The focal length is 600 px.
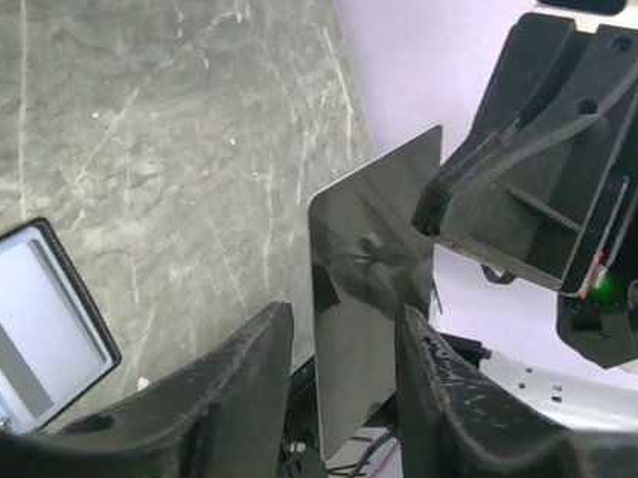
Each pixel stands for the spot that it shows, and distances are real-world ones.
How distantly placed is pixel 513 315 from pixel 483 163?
2.136 feet

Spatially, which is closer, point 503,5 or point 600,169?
point 600,169

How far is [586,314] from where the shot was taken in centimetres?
32.1

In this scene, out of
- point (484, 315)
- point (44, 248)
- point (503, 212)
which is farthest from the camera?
point (484, 315)

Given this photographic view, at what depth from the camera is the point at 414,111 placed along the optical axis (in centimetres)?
76.3

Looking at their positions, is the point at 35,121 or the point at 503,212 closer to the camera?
the point at 503,212

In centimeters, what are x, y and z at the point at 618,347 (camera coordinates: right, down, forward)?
(17.0, 6.2, 32.3)

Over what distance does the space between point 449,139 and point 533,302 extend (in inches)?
9.43

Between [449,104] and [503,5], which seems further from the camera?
[449,104]

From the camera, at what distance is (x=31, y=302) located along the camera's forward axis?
33.9 cm

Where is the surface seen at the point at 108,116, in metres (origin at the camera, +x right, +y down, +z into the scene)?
(-0.141, -0.083, 0.414)

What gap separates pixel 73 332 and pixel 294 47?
384mm

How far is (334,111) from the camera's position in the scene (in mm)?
672

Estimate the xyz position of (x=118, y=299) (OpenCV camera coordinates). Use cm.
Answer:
(-13.0, 3.9, 39.9)

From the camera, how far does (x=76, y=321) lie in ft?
1.184

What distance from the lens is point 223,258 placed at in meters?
0.487

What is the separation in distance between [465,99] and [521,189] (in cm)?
56.1

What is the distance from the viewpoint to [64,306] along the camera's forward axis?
355 millimetres

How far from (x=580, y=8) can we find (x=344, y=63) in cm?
48.5

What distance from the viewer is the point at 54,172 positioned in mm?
375

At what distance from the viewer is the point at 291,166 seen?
0.587 m

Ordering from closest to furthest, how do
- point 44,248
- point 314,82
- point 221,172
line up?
1. point 44,248
2. point 221,172
3. point 314,82

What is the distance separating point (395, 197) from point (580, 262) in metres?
0.082
